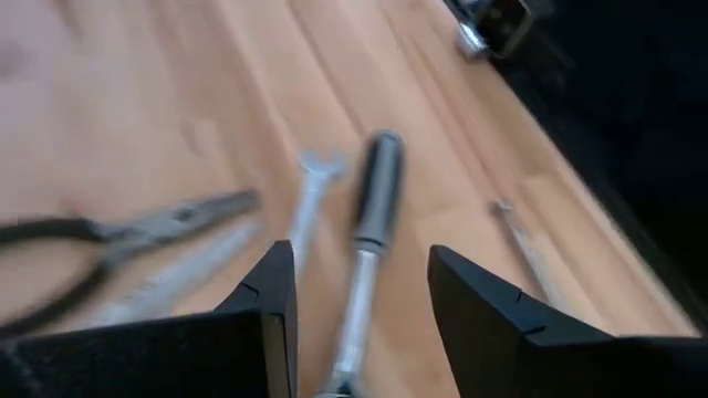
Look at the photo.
Given point (324, 133) and point (311, 325), return the one closer to the camera.
point (311, 325)
Report the depth value at point (329, 149). Give it in inches.
9.3 inches
Compute the depth difference, point (145, 229) minus point (601, 373). Give it in inches.
5.8 inches
how far between point (601, 373) and point (471, 326)
Give it in inches.
1.4 inches
I want to know how far point (471, 326) is from the camera. Give it in inches.
3.0 inches
how far is it point (324, 133) to point (311, 325)
Give it in inches.
7.3 inches
Please report the distance between the lens and point (561, 318). Give it in inches.
2.5 inches
